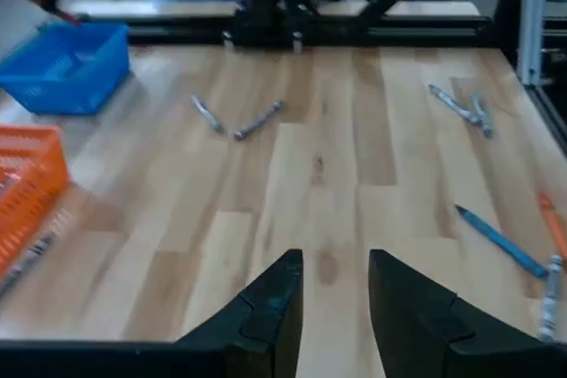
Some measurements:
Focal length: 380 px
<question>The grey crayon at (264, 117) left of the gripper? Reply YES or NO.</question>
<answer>YES.</answer>
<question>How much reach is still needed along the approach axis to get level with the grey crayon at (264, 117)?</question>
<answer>Around 37.3 cm.</answer>
